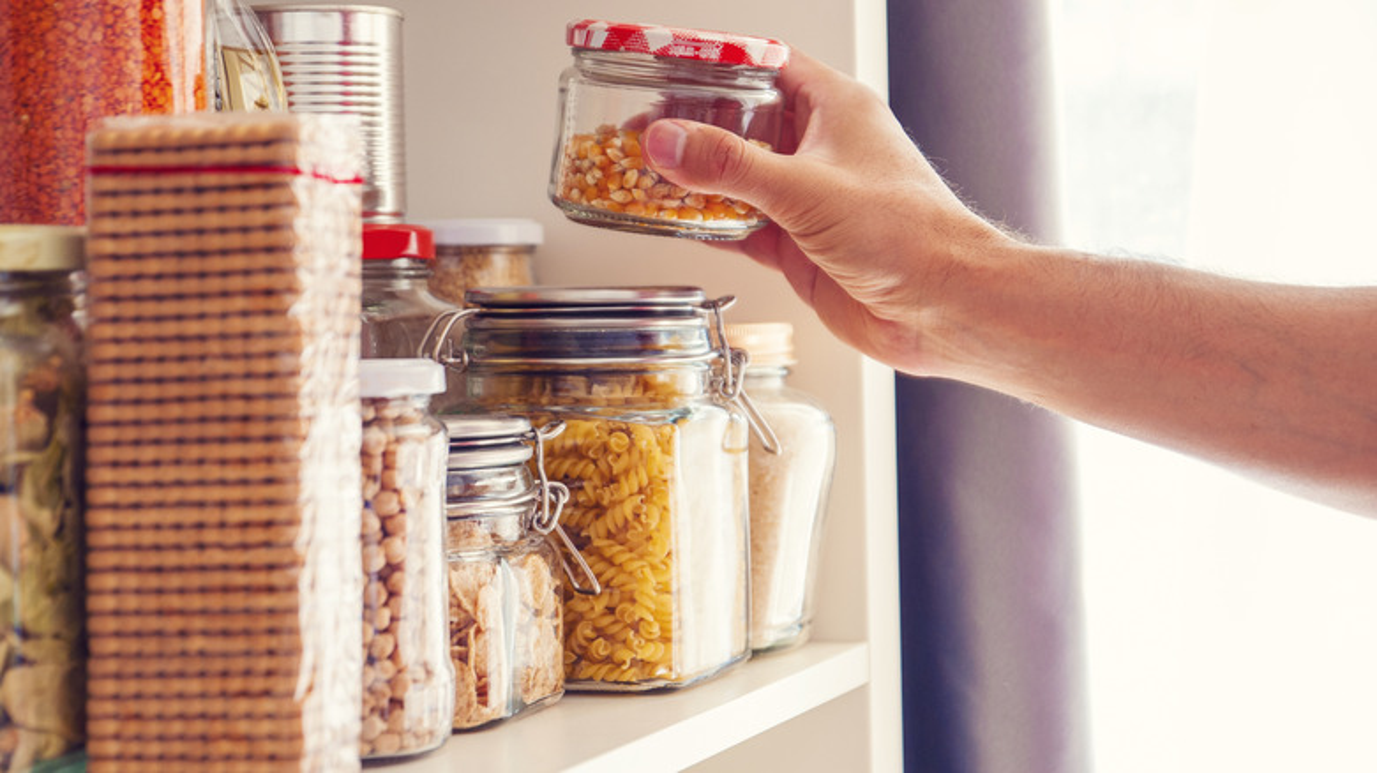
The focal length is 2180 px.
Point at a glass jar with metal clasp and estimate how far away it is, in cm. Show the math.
Position in the image: (629, 465)
Edges: (572, 288), (699, 680)
Size in the image = sqrt((699 - 572)**2 + (680 - 288)**2) = 412 px
Real size ~ 16.0 cm
Depth = focal length * real size / size in the image = 2180 * 16.0 / 412 = 84.7 cm
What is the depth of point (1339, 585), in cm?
109.1
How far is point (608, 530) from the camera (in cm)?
82.5
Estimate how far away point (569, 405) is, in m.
0.84
